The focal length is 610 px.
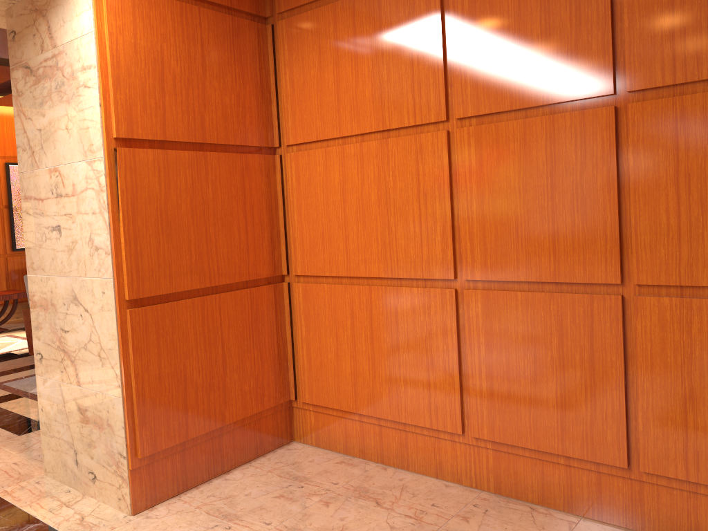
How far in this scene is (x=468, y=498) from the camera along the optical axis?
3.06 m

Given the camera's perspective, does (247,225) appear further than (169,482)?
Yes

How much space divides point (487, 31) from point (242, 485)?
268 cm

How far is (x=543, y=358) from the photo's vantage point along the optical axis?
2.84 metres

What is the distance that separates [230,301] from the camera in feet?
11.6

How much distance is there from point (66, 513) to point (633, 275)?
118 inches

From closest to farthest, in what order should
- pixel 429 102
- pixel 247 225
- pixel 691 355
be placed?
pixel 691 355
pixel 429 102
pixel 247 225

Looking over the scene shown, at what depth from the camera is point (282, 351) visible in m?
3.85

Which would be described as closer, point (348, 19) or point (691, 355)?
point (691, 355)

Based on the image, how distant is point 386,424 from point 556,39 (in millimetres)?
2193

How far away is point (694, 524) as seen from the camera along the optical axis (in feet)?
8.26

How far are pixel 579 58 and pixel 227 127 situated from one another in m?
1.92

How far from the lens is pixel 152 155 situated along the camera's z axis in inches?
124

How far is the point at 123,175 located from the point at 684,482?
2864 millimetres

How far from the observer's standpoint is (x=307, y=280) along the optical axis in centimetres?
376

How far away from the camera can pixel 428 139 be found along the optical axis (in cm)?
313

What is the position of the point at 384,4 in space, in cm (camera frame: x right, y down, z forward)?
(16, -125, 324)

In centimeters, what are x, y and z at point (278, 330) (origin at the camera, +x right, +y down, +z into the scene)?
(-47, 56, 382)

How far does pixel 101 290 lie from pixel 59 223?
20.4 inches

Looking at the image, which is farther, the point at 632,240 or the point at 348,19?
the point at 348,19

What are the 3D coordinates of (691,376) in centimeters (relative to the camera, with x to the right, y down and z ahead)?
(135, 54, 245)

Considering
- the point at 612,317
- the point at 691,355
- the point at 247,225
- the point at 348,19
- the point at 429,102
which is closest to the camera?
the point at 691,355

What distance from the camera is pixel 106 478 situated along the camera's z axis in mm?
3201
